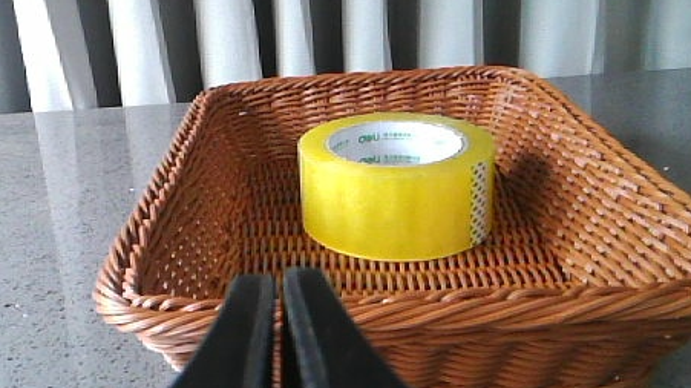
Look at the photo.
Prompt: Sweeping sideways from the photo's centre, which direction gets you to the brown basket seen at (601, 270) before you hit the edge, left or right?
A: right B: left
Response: A

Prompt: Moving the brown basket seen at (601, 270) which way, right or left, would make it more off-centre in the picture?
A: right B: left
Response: A

